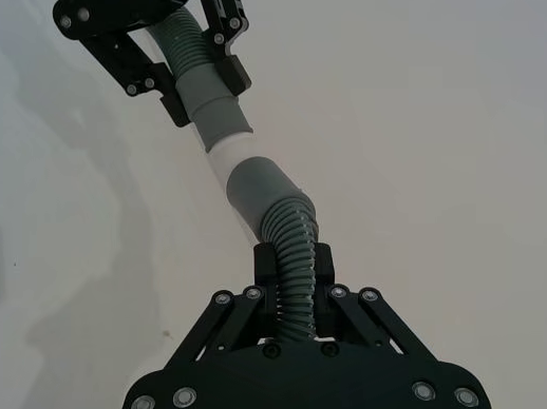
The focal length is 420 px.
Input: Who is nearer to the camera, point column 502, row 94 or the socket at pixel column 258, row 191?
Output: socket at pixel column 258, row 191
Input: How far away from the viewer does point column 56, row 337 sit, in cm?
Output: 24.6
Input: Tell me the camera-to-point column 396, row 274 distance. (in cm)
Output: 41.9
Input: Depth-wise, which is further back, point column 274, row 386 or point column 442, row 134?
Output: point column 442, row 134
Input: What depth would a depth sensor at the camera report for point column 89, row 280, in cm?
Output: 27.9
